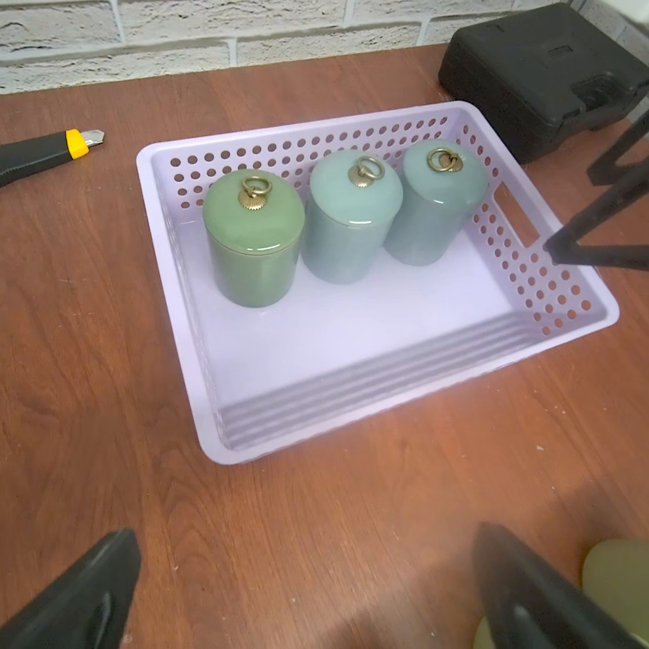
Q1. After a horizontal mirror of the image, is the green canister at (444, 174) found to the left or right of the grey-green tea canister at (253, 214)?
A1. left

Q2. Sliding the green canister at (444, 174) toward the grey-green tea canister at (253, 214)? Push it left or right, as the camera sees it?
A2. left

